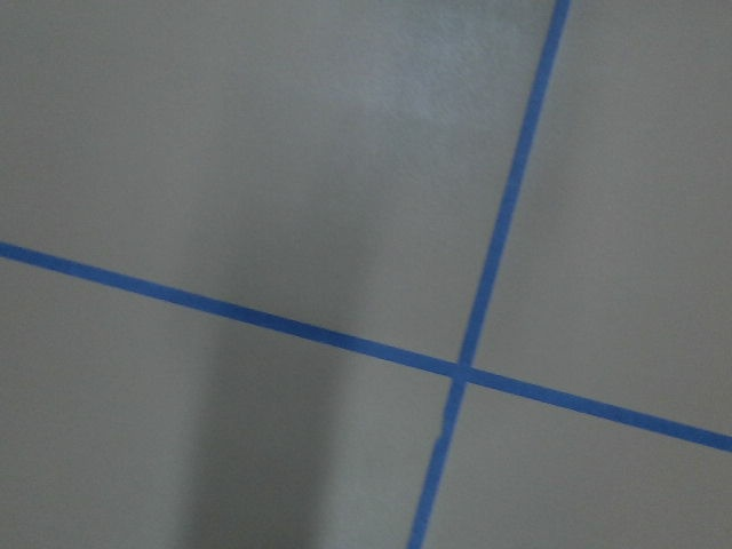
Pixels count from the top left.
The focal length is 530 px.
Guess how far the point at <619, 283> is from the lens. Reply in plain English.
The camera is 35.4 cm from the point at <619, 283>.
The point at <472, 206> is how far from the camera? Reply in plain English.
The point at <472, 206> sits about 35.8 cm away.
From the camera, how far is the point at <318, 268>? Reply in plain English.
Roughly 35.6 cm.
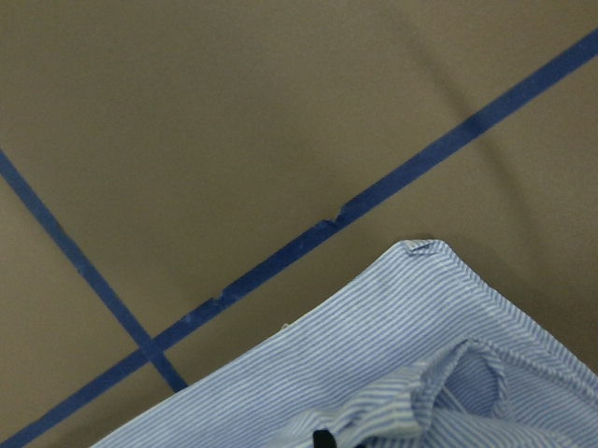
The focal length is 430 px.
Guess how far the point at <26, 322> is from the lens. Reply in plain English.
The camera is 25.6 cm from the point at <26, 322>.
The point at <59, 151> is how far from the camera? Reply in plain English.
The point at <59, 151> sits about 23.3 cm away.
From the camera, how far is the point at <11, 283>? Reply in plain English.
Roughly 25.3 cm.
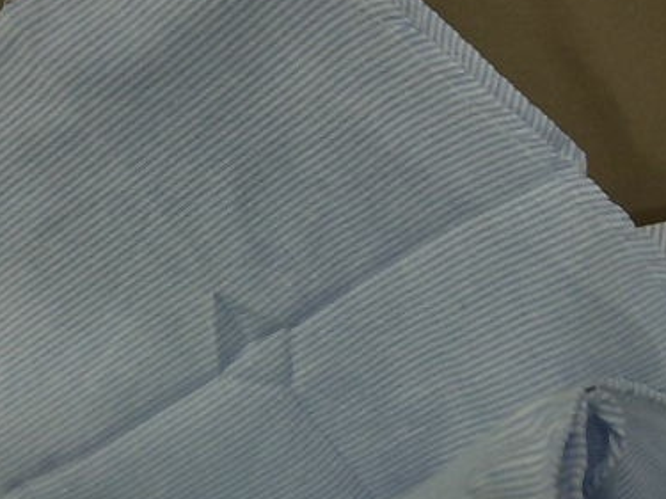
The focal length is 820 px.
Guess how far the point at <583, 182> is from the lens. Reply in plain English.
The camera is 24.5 cm from the point at <583, 182>.
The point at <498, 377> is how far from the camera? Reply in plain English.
The point at <498, 377> sits about 27.2 cm away.
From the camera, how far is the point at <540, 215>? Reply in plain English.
Roughly 24.6 cm.
